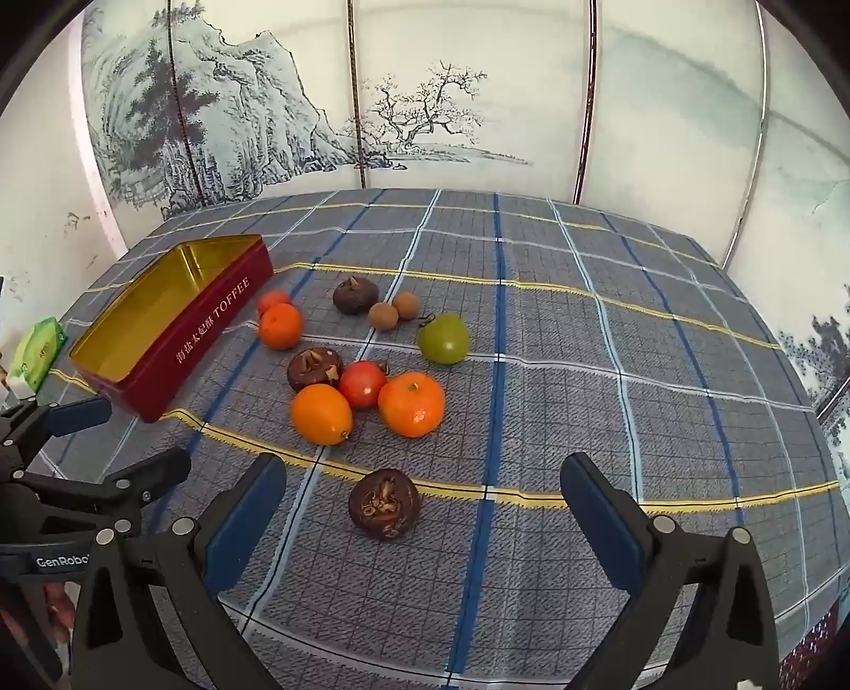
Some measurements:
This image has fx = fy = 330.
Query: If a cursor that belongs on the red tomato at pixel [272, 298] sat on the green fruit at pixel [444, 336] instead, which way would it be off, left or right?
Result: right
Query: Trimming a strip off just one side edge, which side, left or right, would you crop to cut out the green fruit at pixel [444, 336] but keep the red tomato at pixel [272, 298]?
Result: right
